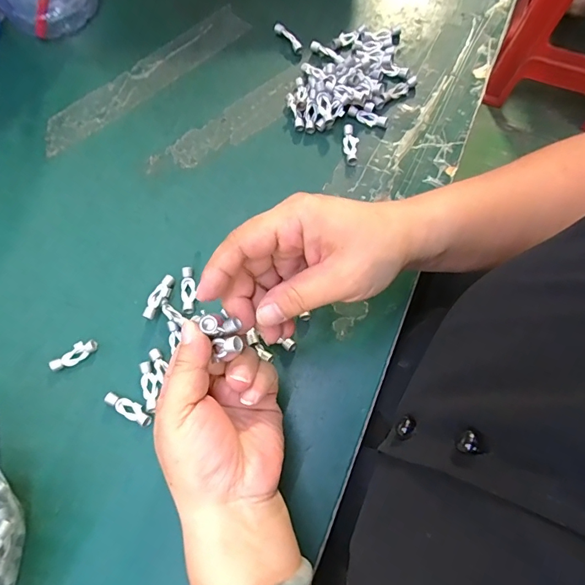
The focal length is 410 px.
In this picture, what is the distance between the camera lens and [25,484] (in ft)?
0.98

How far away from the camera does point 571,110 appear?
45.73 inches

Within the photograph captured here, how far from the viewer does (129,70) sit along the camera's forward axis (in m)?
0.41

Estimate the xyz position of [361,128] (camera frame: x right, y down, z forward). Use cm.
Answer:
(6.2, -14.7, 37.1)

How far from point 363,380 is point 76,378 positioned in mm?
218

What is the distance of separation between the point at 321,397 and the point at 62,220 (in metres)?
0.27

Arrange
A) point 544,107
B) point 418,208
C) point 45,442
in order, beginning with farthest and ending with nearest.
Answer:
point 544,107 → point 45,442 → point 418,208

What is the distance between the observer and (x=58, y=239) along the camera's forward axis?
0.36 meters

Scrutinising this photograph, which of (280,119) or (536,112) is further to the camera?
(536,112)

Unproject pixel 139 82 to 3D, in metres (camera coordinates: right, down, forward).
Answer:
(-0.149, -0.204, 0.403)

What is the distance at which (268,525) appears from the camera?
22.0 centimetres

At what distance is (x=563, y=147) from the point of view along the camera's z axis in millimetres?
290

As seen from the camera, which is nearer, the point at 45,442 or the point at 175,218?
the point at 45,442

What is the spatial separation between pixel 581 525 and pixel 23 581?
0.33 meters

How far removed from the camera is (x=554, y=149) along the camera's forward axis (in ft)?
0.95

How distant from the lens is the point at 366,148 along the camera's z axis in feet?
1.20

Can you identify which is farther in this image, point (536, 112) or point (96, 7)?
point (536, 112)

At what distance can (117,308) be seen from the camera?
336 millimetres

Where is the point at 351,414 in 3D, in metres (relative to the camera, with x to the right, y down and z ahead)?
(0.042, 0.088, 0.298)

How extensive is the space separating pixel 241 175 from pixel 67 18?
0.27 m

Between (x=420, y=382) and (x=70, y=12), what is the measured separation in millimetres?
497

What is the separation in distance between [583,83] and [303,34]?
42.24 inches

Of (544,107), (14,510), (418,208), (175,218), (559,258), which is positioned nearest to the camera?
(559,258)
